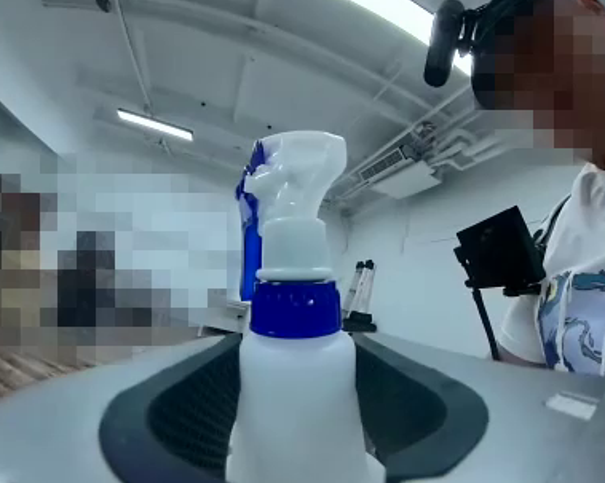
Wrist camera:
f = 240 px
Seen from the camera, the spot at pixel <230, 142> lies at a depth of 368.3 centimetres.
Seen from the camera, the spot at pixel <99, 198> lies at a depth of 350.3 centimetres.
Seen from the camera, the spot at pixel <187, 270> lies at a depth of 399.7 centimetres.
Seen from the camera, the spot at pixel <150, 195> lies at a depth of 384.1 centimetres.
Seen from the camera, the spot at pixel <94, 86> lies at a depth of 258.5 centimetres.
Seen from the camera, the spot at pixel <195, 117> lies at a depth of 324.0 centimetres.
